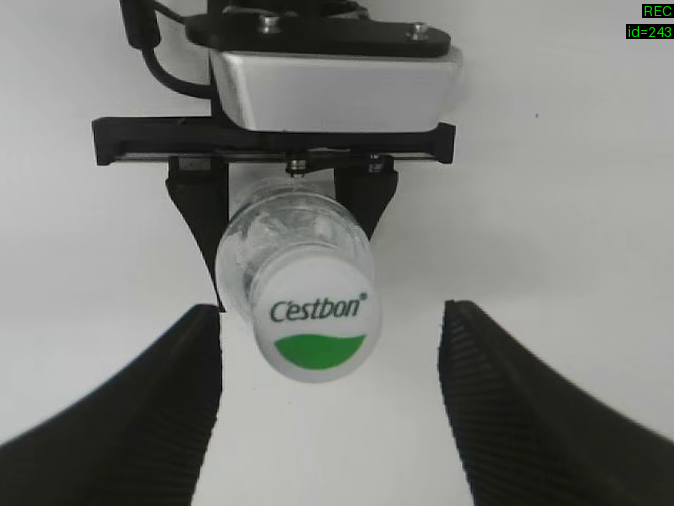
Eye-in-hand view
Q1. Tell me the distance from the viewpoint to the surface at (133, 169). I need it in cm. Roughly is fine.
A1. 30 cm

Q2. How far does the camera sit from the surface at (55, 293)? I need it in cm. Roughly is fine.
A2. 30 cm

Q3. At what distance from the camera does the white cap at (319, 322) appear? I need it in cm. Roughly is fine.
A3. 13 cm

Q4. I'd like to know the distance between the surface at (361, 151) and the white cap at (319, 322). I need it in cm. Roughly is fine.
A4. 14 cm

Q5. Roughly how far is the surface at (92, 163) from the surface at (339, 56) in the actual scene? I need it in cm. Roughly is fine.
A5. 20 cm

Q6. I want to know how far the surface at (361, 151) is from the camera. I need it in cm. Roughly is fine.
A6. 26 cm

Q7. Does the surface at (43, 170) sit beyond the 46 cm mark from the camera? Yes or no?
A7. No

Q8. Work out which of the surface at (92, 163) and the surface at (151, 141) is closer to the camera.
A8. The surface at (151, 141)

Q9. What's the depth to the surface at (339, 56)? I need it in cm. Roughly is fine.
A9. 16 cm

